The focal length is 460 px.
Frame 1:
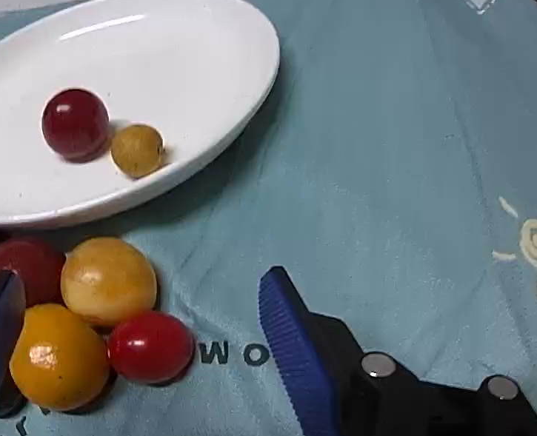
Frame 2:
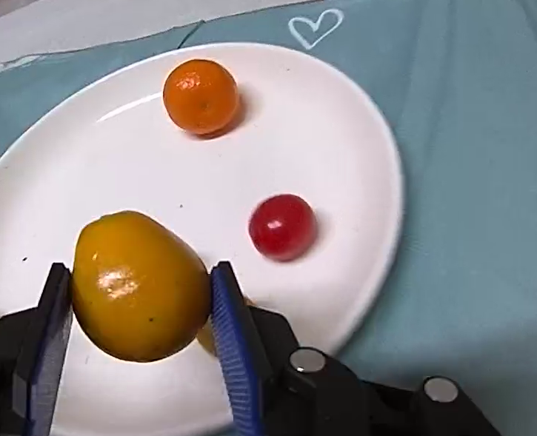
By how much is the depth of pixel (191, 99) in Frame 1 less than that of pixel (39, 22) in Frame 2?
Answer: 0.219 metres
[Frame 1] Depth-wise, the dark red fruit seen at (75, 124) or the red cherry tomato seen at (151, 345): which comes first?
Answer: the red cherry tomato
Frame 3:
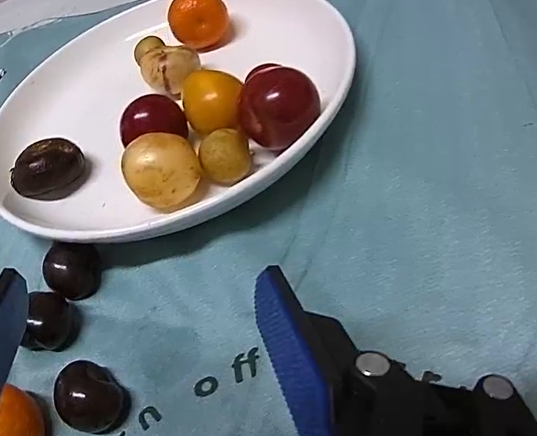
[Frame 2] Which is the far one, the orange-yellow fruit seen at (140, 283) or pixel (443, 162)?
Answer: pixel (443, 162)
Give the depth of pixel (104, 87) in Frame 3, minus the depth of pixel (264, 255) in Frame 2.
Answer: 0.120 metres
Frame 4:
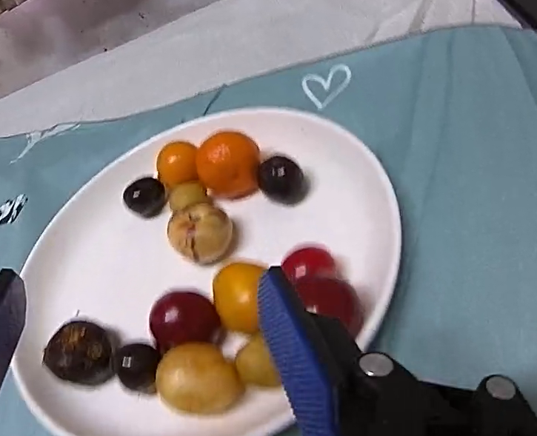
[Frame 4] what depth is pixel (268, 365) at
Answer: 0.210 metres
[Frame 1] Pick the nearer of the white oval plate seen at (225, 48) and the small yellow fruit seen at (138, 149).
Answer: the small yellow fruit
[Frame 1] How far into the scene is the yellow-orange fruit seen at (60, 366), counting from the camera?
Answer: 0.143 metres
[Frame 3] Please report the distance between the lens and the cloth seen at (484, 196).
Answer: 0.185 metres
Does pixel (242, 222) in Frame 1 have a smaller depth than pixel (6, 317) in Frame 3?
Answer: no
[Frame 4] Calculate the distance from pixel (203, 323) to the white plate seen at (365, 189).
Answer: 0.118 metres
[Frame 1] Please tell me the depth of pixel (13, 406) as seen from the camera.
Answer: 0.152 metres
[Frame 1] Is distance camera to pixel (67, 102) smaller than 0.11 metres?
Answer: no
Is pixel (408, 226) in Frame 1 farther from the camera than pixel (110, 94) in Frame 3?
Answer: no
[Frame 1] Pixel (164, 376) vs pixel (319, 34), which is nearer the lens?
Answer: pixel (164, 376)
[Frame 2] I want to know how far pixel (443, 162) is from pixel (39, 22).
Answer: 0.518 metres
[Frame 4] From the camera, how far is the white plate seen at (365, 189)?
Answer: 0.264 metres
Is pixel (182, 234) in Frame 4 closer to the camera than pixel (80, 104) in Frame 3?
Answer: yes
